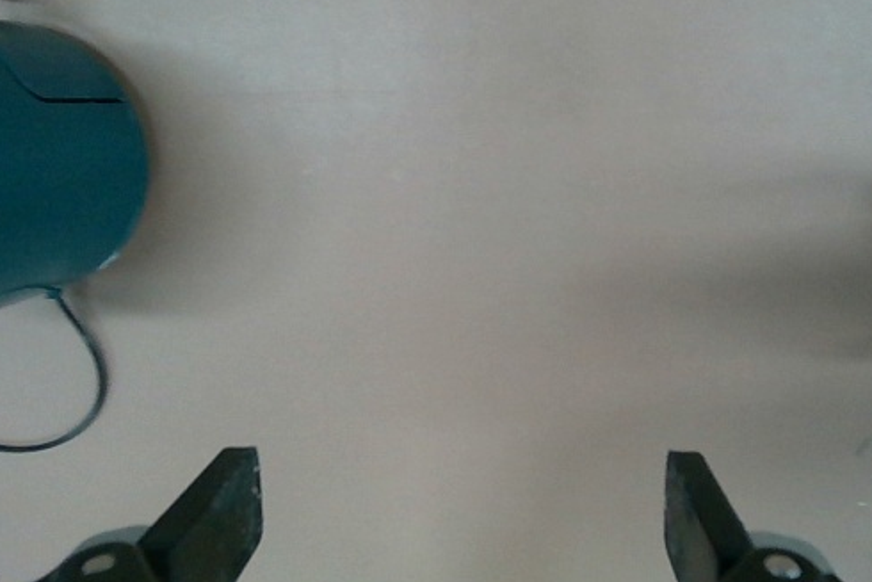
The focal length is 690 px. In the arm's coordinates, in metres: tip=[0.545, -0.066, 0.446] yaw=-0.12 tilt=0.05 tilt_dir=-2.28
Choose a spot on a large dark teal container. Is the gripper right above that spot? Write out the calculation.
Large dark teal container: pixel (40, 157)
Where the gripper would land: (509, 238)
Offset right in the image ~ -0.316 m
Offset up in the image ~ 0.079 m
Image right, in the arm's axes = (cos(yaw), sin(yaw)) = (cos(-0.12), sin(-0.12)) = (0.993, -0.120)
Image up, in the arm's axes = (-sin(yaw), cos(yaw)) = (0.120, 0.993)
Move = offset right * image right + offset up * image up = -0.316 * (0.993, -0.120) + 0.079 * (0.120, 0.993) = (-0.304, 0.116) m
New position = tip + move = (0.545, -0.066) + (-0.304, 0.116) = (0.241, 0.050) m
Length of the move = sqrt((-0.304)**2 + 0.116**2) = 0.325 m
Lined up (within 0.02 m)? 0.325 >= 0.02, so no
